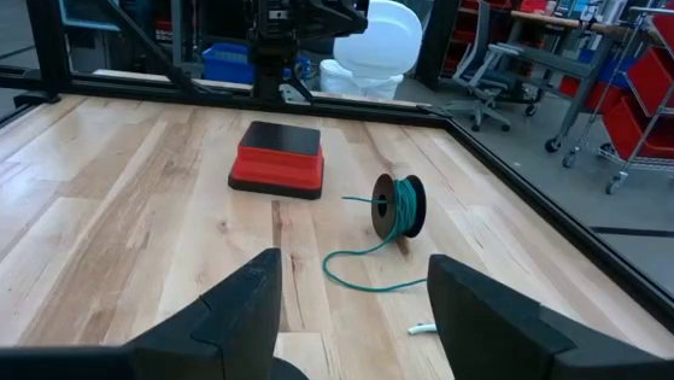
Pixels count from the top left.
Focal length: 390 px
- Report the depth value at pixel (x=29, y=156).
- 17.9 inches
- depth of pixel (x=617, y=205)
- 100.1 inches
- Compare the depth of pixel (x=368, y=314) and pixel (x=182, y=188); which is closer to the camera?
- pixel (x=368, y=314)
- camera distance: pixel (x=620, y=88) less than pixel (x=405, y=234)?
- no
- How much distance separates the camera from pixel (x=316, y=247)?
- 15.3 inches
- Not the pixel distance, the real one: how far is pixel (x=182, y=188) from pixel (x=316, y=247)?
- 7.0 inches
